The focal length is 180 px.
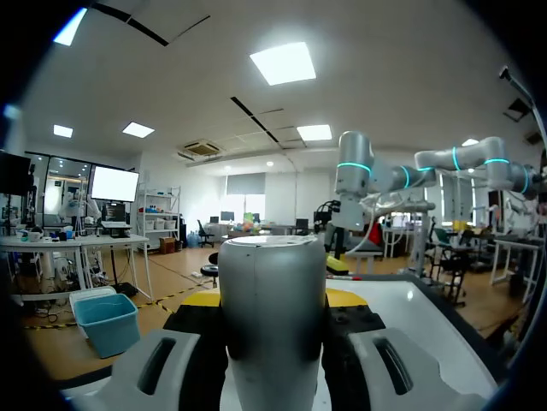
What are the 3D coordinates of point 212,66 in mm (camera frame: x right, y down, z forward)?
(-729, -1622, 1431)

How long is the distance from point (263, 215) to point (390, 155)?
383.8 centimetres

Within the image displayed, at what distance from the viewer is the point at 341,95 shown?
6.483 feet

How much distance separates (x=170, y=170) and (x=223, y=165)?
1.596m

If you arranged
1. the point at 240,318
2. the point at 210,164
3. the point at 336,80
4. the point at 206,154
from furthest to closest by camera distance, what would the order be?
1. the point at 210,164
2. the point at 206,154
3. the point at 336,80
4. the point at 240,318

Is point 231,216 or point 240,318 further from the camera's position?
point 231,216

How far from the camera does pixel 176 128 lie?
2819mm

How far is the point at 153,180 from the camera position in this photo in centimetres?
394.6

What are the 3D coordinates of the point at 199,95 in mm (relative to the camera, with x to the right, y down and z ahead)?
(-1080, -1608, 1951)

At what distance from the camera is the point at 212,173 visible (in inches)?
220.16

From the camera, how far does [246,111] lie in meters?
2.491

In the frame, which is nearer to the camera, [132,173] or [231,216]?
[132,173]

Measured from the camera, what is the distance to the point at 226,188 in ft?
18.829

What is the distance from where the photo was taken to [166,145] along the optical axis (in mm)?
3478

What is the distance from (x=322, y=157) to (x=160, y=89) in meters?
3.785

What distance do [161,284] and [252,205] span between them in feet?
12.197

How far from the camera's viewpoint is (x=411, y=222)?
392.6cm

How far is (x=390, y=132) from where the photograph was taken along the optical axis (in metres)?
2.703

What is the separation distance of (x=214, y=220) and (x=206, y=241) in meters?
0.738

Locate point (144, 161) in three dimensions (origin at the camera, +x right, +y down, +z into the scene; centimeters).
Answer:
(-348.4, -132.5, 367.3)

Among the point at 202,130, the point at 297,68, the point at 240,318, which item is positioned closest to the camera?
the point at 240,318

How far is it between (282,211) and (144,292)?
13.340ft

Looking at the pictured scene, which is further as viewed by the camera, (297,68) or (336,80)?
(336,80)
